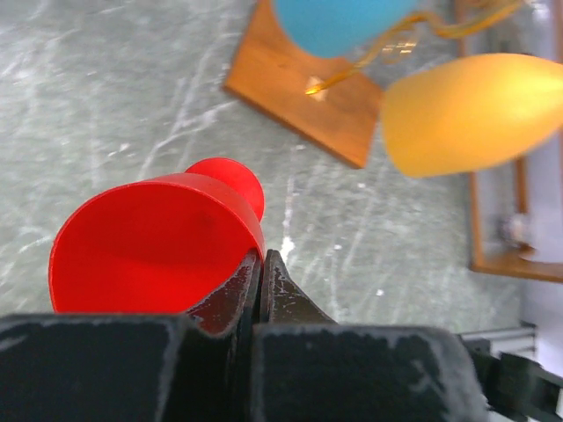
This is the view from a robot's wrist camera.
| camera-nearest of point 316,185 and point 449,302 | point 316,185 |
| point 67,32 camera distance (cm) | 30.6 |
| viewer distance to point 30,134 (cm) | 29.2 |
